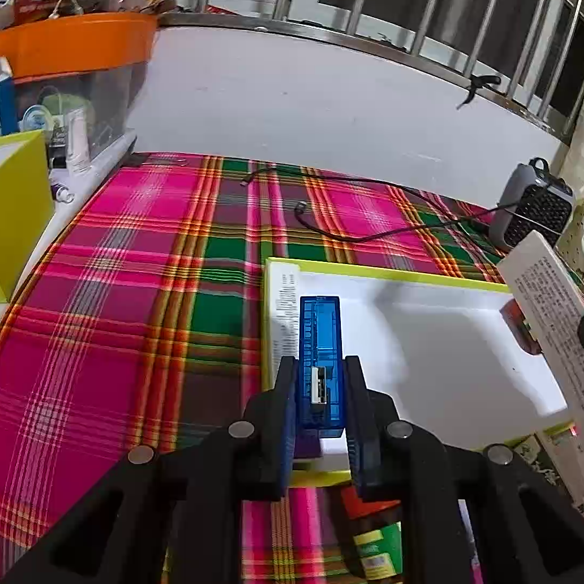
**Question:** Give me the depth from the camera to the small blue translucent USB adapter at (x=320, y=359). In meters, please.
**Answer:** Roughly 0.117 m.

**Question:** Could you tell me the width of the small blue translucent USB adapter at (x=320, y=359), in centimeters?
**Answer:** Roughly 1.6 cm.

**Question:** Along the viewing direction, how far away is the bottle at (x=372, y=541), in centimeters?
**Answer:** Roughly 11.6 cm.

